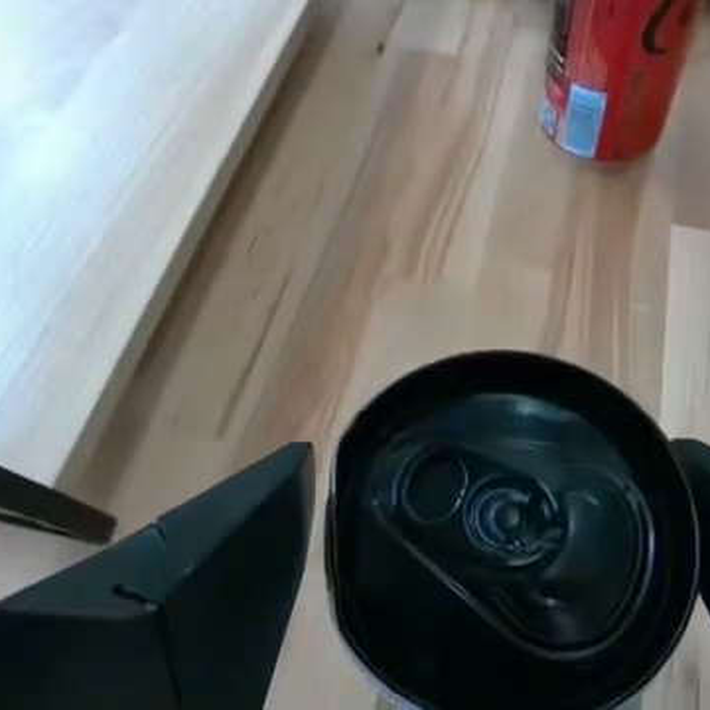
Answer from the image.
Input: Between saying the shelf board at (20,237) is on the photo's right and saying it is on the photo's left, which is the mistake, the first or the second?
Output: the first
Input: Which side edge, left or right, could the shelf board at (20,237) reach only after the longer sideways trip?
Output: right
